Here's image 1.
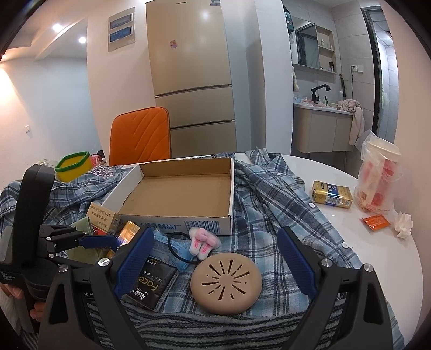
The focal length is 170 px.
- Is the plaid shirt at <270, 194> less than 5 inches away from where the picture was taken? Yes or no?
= No
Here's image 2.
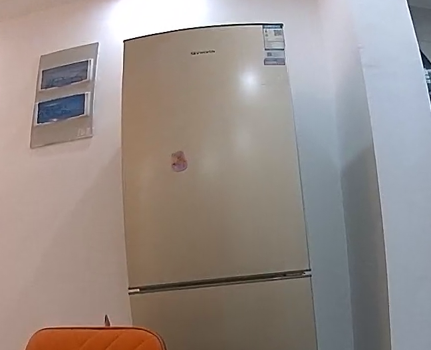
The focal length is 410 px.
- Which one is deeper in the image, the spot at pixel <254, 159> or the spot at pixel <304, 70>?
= spot at pixel <304, 70>
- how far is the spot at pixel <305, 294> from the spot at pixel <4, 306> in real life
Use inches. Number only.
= 53.9
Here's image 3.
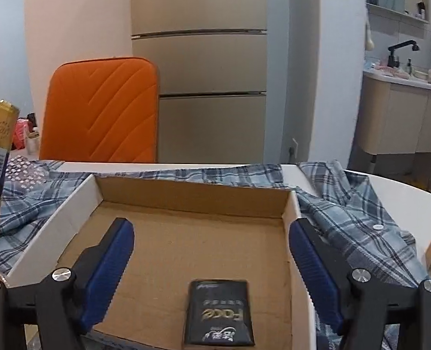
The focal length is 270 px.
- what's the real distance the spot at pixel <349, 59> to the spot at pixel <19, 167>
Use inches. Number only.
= 48.5
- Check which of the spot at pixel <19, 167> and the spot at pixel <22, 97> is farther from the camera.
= spot at pixel <22, 97>
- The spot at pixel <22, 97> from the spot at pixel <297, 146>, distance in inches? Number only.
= 122.4
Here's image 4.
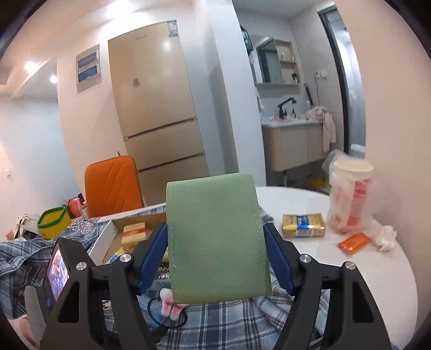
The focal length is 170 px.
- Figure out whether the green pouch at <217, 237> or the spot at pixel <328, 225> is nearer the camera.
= green pouch at <217, 237>
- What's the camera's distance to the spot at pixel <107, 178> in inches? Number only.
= 21.7
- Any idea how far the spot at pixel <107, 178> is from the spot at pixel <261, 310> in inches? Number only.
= 25.6
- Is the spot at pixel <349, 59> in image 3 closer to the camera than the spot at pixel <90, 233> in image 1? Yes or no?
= No
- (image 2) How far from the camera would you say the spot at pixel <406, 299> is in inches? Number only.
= 43.9
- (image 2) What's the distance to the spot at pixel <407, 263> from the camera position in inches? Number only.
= 45.0
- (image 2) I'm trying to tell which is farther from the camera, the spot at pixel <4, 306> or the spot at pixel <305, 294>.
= spot at pixel <4, 306>
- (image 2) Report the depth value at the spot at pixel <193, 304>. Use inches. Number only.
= 42.7
